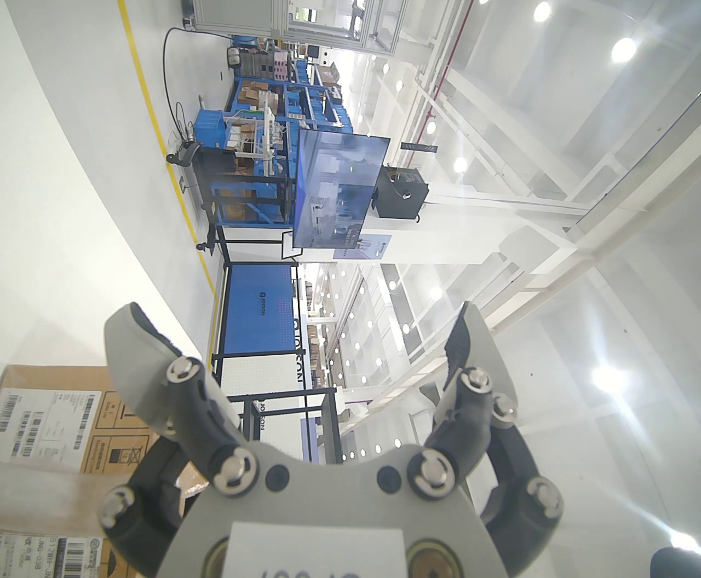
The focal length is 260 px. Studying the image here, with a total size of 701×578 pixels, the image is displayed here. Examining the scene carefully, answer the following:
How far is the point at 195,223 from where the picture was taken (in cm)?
273.9

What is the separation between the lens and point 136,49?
149.3 cm

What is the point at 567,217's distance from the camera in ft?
13.106

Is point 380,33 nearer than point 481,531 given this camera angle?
No

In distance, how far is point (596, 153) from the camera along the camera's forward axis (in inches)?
132.44

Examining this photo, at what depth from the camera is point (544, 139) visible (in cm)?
366.4

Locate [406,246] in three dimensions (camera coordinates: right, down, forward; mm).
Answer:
(1191, -787, 4353)

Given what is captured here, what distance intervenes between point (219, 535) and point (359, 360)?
6498 mm

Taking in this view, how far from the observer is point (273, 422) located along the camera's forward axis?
2930 millimetres

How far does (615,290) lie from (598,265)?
468 millimetres

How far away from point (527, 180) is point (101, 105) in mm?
5200

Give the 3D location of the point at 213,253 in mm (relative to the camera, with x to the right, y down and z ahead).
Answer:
(-1598, -539, 3439)

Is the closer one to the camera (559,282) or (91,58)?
(91,58)

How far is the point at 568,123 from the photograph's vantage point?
339.3 centimetres

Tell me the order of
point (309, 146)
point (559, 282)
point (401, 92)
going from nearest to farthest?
point (309, 146)
point (559, 282)
point (401, 92)

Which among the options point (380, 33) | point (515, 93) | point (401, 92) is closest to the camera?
point (380, 33)

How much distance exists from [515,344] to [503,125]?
3.690m

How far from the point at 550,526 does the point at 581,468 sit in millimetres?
5450

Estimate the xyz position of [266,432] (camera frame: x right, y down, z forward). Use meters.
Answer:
(-0.750, 1.531, 2.860)

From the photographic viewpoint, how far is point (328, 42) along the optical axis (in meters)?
2.845

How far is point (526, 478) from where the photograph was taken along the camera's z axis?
0.214 ft

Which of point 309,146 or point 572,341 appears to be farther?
point 572,341

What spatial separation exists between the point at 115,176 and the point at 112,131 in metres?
0.240
